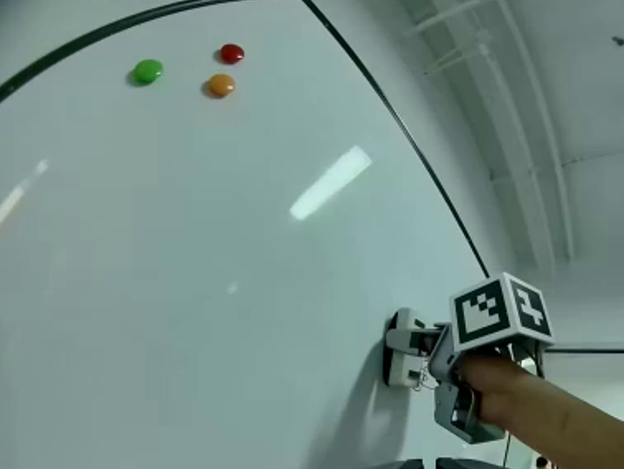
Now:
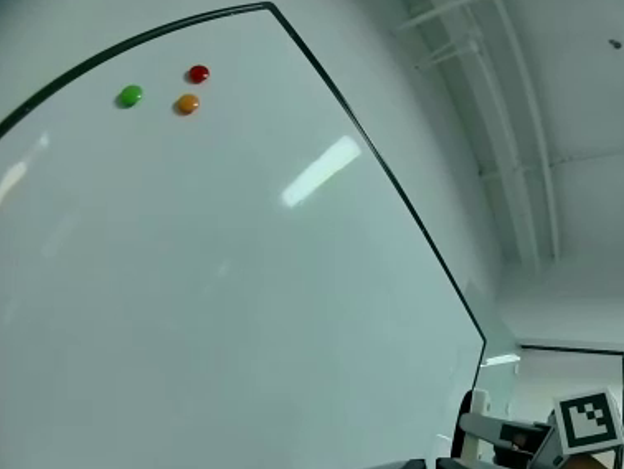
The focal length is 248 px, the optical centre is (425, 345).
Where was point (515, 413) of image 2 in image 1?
hidden
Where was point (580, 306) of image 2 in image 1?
[599, 306]
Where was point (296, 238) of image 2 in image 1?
[357, 251]
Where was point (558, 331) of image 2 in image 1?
[579, 332]
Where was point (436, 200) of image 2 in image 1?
[455, 207]
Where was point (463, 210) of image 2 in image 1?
[479, 216]
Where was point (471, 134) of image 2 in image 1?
[480, 138]
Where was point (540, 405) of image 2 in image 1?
hidden
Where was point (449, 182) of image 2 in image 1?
[465, 188]
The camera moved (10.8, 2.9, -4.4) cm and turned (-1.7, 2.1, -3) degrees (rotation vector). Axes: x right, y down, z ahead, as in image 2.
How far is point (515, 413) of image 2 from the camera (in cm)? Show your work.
In image 1: hidden, so can't triangulate
Depth ≈ 214.4 cm
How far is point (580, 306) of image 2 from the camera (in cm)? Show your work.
In image 1: (599, 306)
Lens distortion: too large to triangulate
Depth ≈ 231.3 cm
